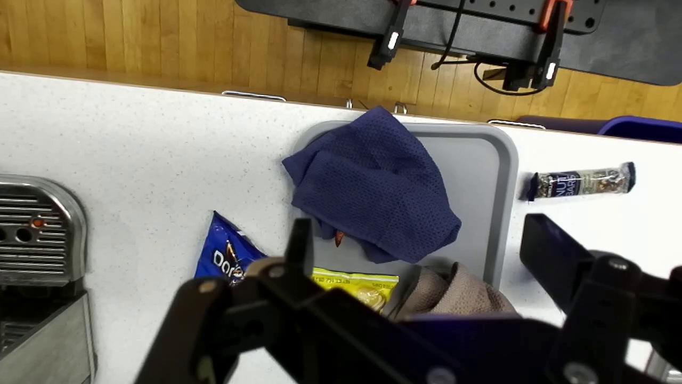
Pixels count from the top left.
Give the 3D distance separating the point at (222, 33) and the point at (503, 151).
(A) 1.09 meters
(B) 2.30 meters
A
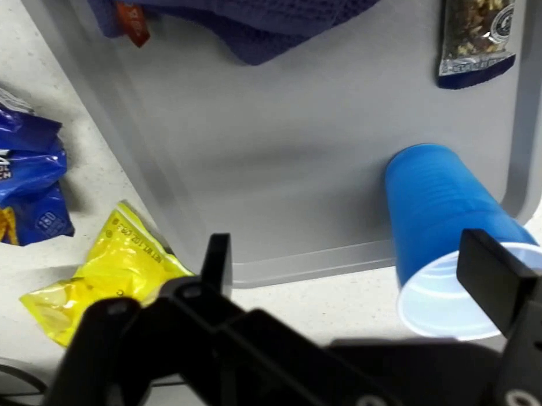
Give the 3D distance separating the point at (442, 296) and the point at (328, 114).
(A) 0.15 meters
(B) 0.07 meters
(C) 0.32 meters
A
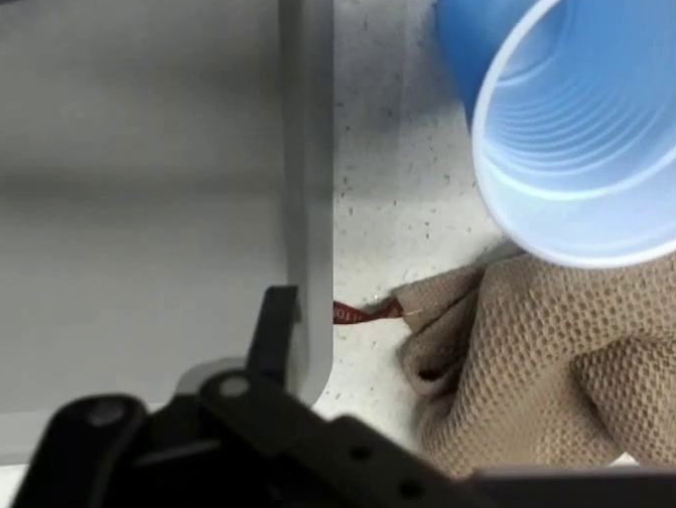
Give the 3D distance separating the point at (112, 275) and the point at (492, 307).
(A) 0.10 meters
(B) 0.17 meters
B
